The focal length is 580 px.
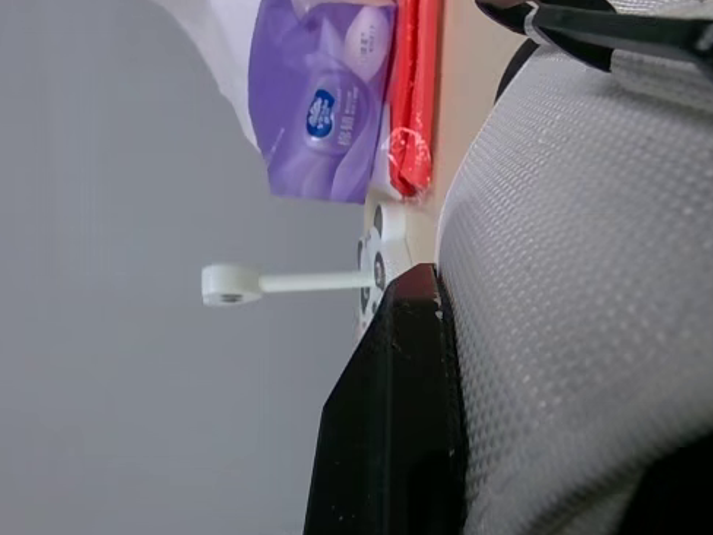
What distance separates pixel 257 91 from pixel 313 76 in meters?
0.041

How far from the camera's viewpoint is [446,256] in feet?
0.276

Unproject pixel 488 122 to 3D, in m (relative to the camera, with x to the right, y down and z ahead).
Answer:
(0.022, -0.025, 0.095)

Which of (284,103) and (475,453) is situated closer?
(475,453)

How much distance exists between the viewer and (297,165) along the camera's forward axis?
0.366 m

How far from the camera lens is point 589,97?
0.232ft

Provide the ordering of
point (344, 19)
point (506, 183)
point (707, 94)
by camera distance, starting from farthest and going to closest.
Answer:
1. point (344, 19)
2. point (506, 183)
3. point (707, 94)

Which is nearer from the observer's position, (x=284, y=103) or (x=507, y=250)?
(x=507, y=250)

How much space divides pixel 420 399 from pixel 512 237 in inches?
0.88

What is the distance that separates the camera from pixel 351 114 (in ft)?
1.141

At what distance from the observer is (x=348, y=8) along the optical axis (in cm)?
32.2

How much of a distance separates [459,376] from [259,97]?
326 mm

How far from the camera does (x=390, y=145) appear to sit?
0.348 m

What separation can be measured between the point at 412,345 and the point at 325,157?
0.307m

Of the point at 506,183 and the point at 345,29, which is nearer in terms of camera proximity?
the point at 506,183

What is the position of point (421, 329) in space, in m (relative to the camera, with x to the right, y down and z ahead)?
(0.008, 0.007, 0.068)

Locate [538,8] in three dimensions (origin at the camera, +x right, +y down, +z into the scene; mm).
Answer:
(26, -37, 78)

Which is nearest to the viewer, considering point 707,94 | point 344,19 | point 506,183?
point 707,94

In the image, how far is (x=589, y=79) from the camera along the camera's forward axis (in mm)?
73

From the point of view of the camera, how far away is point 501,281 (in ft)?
0.212

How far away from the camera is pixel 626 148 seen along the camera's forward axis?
0.200 ft

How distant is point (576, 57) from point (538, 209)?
0.86 inches
